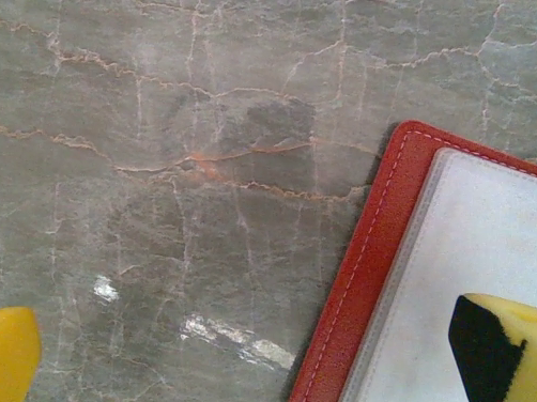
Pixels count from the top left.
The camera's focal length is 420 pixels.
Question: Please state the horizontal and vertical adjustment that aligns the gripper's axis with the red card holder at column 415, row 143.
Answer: Go 2.0 inches right and 0.9 inches up.

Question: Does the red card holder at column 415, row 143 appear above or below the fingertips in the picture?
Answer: The red card holder at column 415, row 143 appears above the fingertips in the picture.

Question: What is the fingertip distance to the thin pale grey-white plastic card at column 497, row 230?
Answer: It's 3.2 inches.

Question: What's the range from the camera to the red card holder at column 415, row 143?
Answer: That's 5.0 inches.

